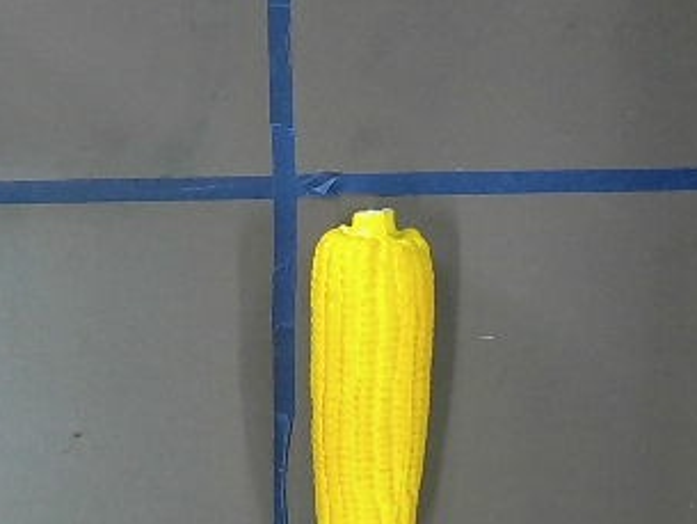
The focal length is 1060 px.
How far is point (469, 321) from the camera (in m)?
0.473
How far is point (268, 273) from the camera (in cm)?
46.7
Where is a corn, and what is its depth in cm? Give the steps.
Position in the image: (373, 419)
Endpoints: (311, 424), (428, 424)
Apparent span = 428 - 311 = 117 px
Actual span ~ 4.9 cm
Depth = focal length * actual span / apparent span = 1060 * 4.9 / 117 = 44.4 cm
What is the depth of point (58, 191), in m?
0.458
